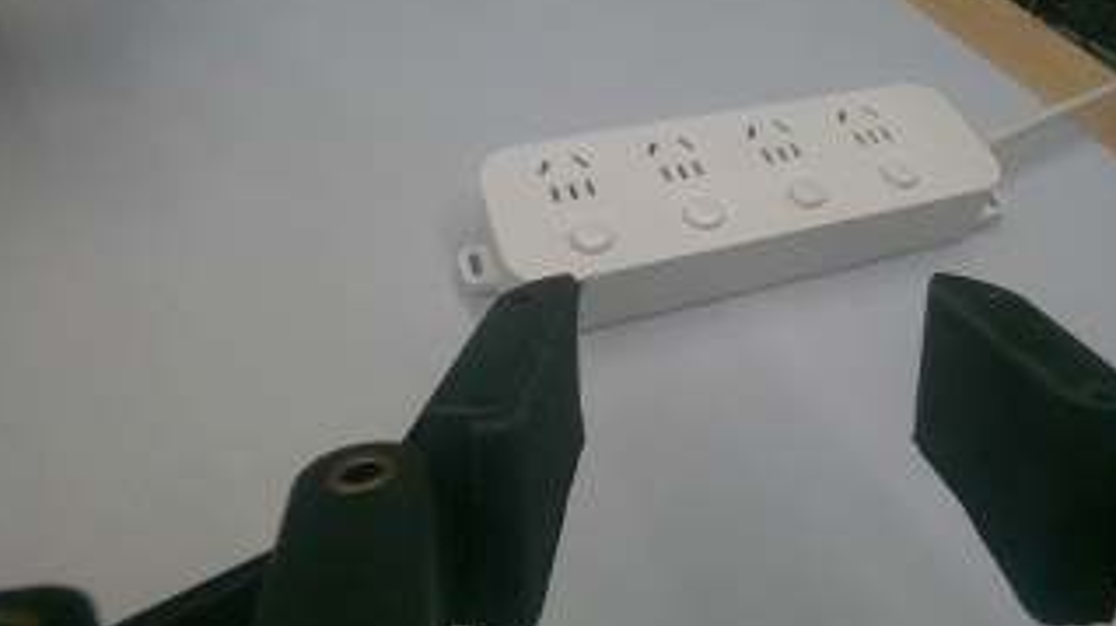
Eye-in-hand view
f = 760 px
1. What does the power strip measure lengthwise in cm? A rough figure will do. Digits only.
21
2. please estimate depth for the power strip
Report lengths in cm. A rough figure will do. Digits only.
27
